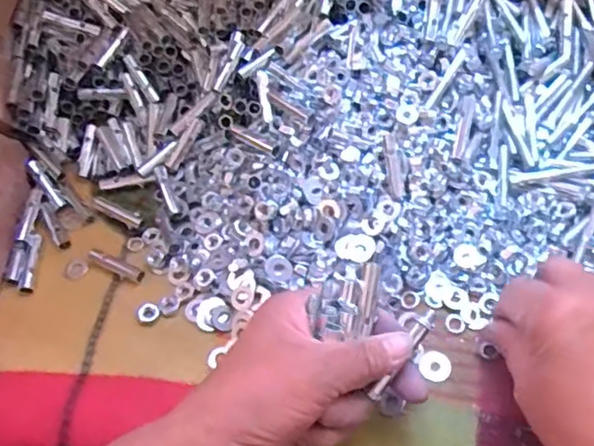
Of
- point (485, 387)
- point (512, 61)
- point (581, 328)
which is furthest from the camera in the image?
point (512, 61)

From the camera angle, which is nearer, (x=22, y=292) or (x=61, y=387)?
(x=61, y=387)

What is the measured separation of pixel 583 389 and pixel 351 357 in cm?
10.5

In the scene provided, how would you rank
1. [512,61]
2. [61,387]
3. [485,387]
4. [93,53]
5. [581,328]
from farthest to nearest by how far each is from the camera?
[93,53] > [512,61] > [61,387] > [485,387] > [581,328]

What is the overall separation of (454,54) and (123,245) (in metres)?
0.276

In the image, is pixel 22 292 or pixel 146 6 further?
pixel 146 6

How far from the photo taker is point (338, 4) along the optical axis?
447 millimetres

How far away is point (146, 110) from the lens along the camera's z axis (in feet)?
1.580

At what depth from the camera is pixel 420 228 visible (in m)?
0.387

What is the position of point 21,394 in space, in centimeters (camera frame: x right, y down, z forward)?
(-17.1, 10.6, 38.0)

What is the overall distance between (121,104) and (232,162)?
4.95 inches

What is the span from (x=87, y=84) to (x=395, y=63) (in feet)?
0.805

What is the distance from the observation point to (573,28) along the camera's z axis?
43.1cm

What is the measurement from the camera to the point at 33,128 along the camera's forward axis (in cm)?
46.7

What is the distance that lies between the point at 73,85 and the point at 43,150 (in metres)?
0.056

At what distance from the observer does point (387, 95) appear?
41.0 cm

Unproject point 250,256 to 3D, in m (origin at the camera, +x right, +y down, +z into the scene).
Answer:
(-0.032, 0.023, 0.409)

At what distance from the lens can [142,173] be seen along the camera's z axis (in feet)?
1.530

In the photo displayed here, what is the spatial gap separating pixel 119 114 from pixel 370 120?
21.7 centimetres

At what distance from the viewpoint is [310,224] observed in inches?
16.12

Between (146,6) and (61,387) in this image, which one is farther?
(146,6)

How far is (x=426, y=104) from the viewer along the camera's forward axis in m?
0.405

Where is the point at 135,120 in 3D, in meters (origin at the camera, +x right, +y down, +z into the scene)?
(-0.130, -0.083, 0.490)
